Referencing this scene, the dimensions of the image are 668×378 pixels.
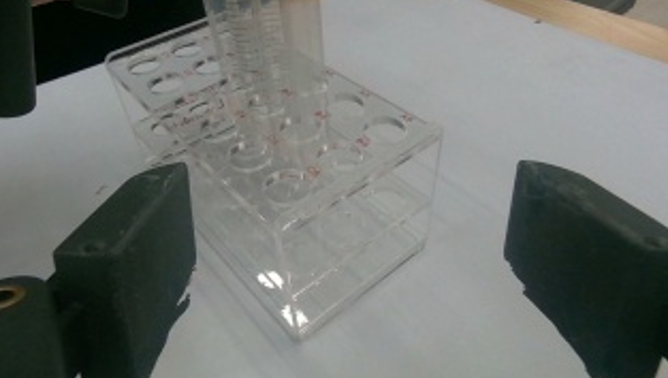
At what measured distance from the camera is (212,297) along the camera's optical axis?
0.212 meters

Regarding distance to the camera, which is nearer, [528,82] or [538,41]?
[528,82]

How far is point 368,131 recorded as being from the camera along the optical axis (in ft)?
0.602

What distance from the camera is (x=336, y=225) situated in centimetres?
21.8

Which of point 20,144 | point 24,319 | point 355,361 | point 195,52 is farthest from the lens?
point 20,144

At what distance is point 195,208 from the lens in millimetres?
254

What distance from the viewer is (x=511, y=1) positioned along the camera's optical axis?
1.570ft

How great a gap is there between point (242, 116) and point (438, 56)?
217 millimetres

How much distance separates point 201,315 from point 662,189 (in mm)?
247

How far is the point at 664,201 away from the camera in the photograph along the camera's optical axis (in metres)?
0.246

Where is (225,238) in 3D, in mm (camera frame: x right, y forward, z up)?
(-56, 238, -25)

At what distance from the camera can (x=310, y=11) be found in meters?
0.187

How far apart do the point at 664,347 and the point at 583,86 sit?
0.966 ft

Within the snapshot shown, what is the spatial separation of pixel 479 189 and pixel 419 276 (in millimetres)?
70

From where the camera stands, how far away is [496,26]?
39.3 centimetres

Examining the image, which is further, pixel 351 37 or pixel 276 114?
pixel 351 37

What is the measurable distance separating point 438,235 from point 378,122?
0.077 metres

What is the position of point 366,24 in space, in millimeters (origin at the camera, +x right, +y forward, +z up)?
(27, 405, 142)

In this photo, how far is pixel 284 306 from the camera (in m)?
0.208

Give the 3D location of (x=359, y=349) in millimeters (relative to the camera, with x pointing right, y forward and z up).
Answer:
(11, 192, -67)

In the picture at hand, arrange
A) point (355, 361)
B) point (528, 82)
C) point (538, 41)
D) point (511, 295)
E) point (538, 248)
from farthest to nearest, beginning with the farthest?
point (538, 41) > point (528, 82) > point (511, 295) > point (355, 361) > point (538, 248)

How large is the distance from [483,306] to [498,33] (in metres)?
0.263
